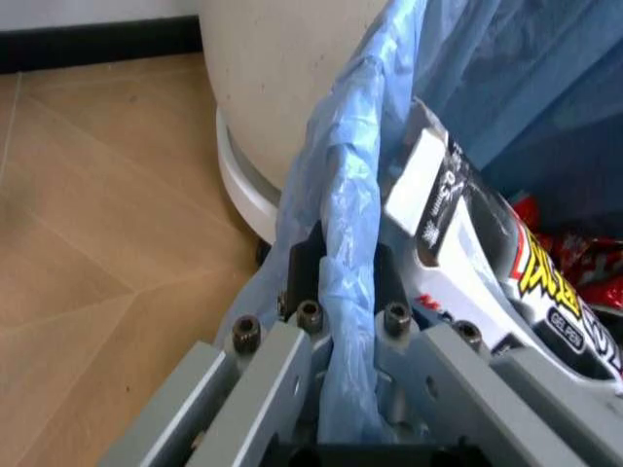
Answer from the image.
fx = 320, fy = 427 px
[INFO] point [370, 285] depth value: 9.2cm.
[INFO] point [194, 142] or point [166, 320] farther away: Point [194, 142].
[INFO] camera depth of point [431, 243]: 11.2cm.
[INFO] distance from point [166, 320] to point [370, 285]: 42.6cm.
